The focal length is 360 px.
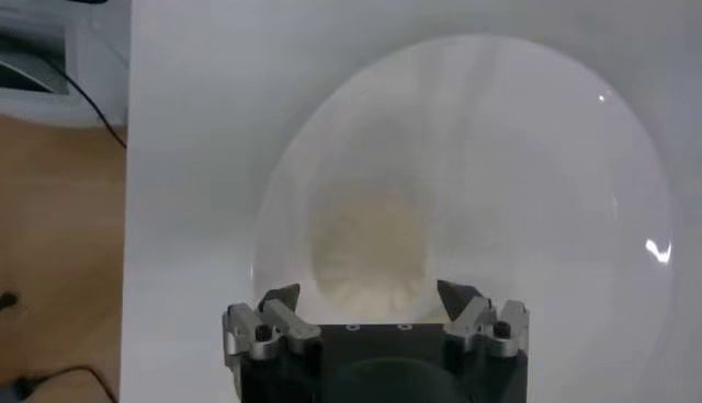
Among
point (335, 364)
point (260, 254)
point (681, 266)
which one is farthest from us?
point (681, 266)

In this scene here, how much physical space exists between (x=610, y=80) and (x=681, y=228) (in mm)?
140

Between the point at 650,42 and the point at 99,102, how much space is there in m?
0.815

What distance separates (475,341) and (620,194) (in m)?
0.190

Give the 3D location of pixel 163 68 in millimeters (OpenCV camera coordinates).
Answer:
(-120, -88, 226)

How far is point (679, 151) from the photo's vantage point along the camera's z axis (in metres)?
0.290

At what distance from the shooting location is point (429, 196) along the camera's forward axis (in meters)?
0.255

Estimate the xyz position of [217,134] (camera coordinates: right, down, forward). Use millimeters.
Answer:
(-89, -48, 235)

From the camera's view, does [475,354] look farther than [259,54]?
No

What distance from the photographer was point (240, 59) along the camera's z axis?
0.232 m

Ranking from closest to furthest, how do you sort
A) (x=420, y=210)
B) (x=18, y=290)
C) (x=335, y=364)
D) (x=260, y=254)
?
(x=335, y=364), (x=260, y=254), (x=420, y=210), (x=18, y=290)

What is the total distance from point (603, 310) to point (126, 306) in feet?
1.131

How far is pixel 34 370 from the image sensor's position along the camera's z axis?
0.923 meters

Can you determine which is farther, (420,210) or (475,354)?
(420,210)

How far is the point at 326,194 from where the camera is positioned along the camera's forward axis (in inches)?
9.32

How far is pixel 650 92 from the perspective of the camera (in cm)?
28.1

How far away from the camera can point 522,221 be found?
26.8cm

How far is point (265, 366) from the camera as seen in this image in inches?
5.52

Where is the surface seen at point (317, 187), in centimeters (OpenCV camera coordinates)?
(-2.3, -1.3, 23.4)

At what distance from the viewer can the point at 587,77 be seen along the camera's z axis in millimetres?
238

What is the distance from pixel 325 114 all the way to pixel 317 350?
0.443 ft

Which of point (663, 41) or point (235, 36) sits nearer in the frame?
point (235, 36)

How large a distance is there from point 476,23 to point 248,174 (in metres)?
0.191
